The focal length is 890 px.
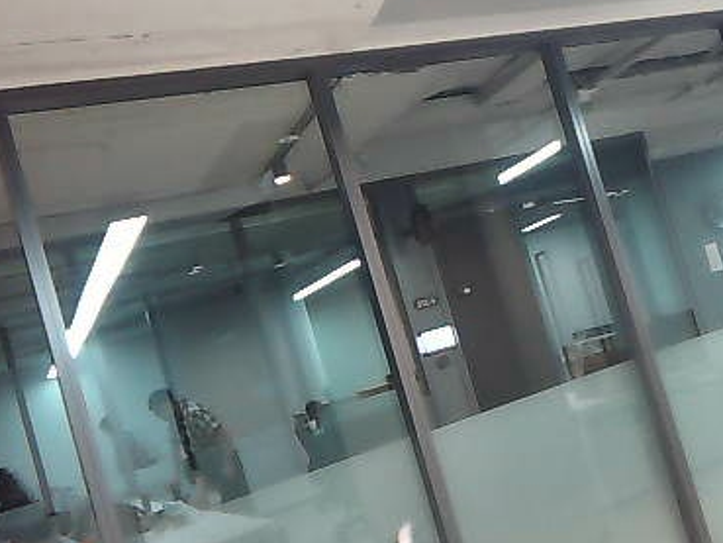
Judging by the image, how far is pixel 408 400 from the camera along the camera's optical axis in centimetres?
332.8

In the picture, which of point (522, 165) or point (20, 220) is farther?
point (522, 165)

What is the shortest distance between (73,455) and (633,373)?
2215 mm

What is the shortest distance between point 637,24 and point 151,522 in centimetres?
290.0

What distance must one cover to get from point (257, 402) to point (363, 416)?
1.301 ft

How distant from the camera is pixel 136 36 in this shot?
2855 millimetres

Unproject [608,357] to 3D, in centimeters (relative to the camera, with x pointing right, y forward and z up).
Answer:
(105.4, 371.8, -36.9)

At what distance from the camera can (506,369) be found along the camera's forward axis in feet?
11.68

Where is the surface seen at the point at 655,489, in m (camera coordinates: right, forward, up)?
(1.219, 3.588, -0.906)

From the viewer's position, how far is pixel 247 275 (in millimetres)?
3384

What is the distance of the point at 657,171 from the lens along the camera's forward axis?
4.05 m

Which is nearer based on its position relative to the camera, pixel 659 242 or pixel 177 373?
pixel 177 373

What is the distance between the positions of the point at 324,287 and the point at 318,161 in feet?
1.65

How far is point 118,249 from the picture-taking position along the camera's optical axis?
3.25 meters

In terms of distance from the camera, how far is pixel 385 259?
11.520ft

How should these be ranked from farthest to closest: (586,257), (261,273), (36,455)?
(586,257), (261,273), (36,455)

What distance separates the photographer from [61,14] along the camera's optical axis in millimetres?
2643

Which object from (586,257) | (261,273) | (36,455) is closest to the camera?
(36,455)

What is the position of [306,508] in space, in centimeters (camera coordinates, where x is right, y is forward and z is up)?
(-19.1, 314.9, -83.2)

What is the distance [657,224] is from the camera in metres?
3.97

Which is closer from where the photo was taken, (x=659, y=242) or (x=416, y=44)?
(x=416, y=44)

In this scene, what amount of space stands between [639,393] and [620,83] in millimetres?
1453

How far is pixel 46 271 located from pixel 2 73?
0.63 meters
